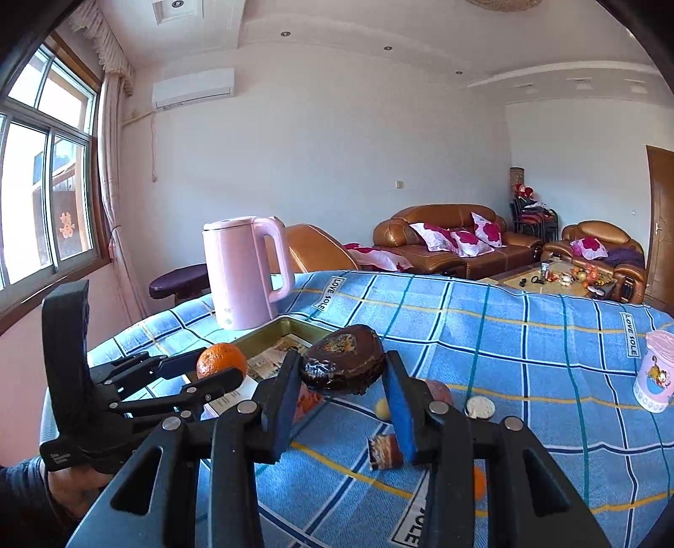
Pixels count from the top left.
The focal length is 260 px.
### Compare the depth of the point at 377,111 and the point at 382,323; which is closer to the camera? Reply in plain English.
The point at 382,323, I think.

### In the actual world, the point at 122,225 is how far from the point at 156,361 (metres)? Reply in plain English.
roughly 2.47m

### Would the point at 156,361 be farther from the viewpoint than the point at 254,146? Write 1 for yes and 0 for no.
0

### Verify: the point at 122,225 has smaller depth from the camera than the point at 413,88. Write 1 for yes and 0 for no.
1

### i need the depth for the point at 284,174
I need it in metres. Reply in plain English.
The point at 284,174 sits about 2.22m away.

